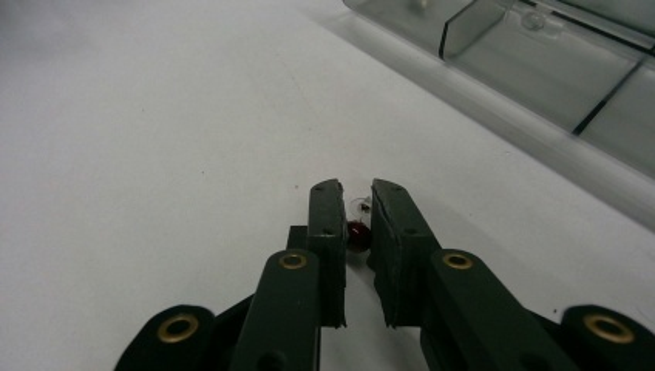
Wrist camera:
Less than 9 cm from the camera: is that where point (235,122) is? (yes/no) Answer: no
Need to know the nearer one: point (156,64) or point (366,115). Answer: point (366,115)
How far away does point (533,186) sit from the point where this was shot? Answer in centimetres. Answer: 11.8
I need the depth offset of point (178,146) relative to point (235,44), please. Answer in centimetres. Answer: -2.9
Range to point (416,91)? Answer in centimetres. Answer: 14.5
